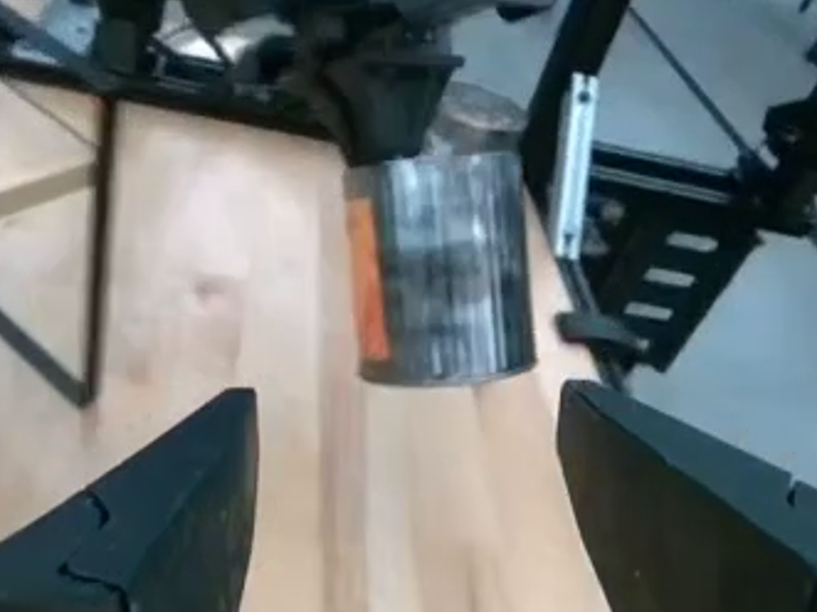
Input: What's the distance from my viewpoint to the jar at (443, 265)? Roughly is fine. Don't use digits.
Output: Thirty-one centimetres.
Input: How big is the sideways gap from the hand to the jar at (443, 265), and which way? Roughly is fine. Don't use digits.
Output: Three centimetres to the right.
